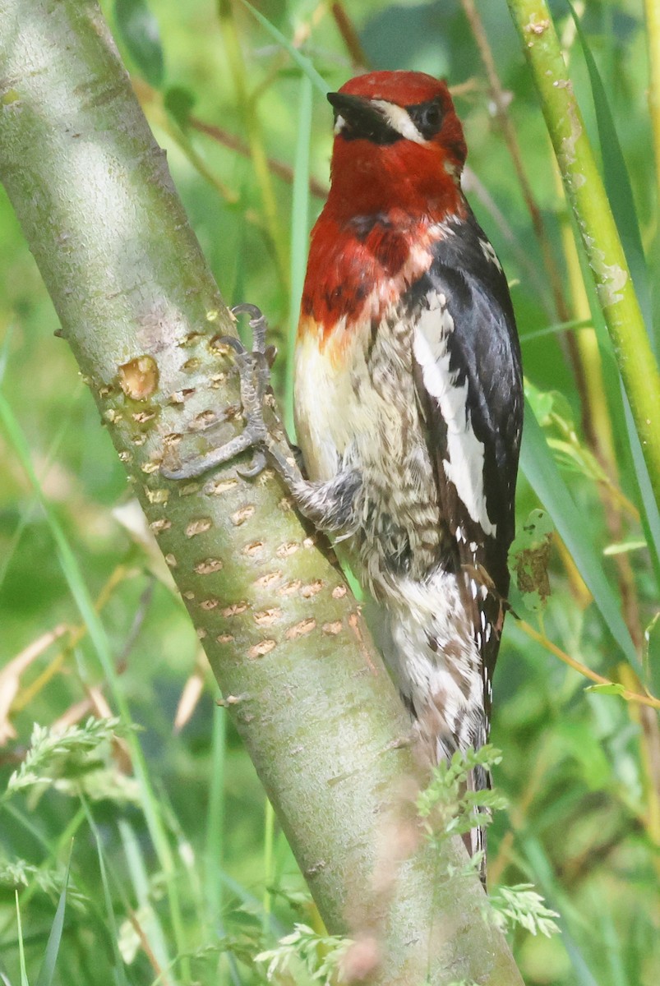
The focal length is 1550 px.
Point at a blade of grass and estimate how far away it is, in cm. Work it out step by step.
Position in the image: (297, 232)
Edges: (291, 435), (306, 78)
Size in the image = sqrt((306 - 291)^2 + (435 - 78)^2) = 357 px
Real size ≈ 8.9 cm
Distance = focal length * real size / size in the image = 1550 * 8.9 / 357 = 38.6 cm
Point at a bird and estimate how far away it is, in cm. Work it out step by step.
Position in the image: (408, 403)
Edges: (378, 71), (473, 852)
Size in the image = sqrt((473 - 378)^2 + (852 - 71)^2) = 787 px
Real size ≈ 21.2 cm
Distance = focal length * real size / size in the image = 1550 * 21.2 / 787 = 41.8 cm
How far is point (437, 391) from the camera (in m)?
0.413
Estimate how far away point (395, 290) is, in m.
0.410
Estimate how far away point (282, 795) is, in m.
0.322
